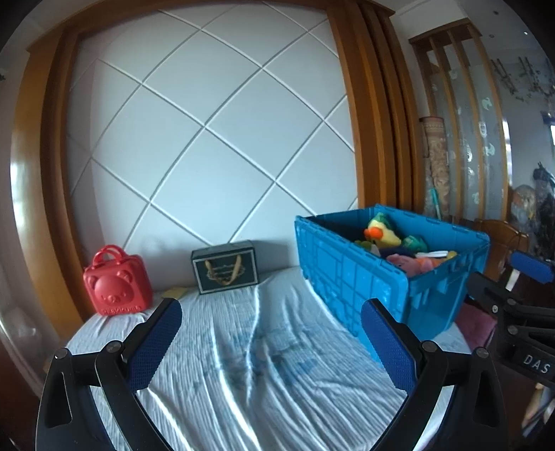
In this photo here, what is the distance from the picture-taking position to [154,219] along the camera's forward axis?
0.90 meters

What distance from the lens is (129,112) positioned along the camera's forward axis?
0.76 m

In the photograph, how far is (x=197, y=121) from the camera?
87.1 centimetres

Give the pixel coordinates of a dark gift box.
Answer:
(225,268)

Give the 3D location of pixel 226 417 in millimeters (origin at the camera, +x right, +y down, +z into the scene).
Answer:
(-111, 426, 338)

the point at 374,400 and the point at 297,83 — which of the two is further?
the point at 297,83

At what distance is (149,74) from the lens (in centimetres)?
73.7

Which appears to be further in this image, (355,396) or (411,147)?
(411,147)

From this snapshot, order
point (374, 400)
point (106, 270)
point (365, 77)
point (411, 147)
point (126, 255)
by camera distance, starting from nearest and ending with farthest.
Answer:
1. point (374, 400)
2. point (106, 270)
3. point (126, 255)
4. point (365, 77)
5. point (411, 147)

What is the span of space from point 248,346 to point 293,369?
16.4cm

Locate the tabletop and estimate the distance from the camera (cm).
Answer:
[241, 366], 50.6 cm

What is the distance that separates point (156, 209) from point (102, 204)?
30.1cm

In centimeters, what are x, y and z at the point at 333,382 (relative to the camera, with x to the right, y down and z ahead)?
(14.0, 38.0, 42.1)

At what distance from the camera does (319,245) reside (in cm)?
63.1

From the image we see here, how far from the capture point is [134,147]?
0.81 m

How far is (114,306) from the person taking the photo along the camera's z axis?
2.249ft

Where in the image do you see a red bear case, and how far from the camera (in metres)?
(117, 282), 0.676 metres

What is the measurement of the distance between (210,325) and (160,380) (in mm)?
286

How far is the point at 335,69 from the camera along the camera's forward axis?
3.237 feet

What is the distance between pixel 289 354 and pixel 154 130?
1.04 m
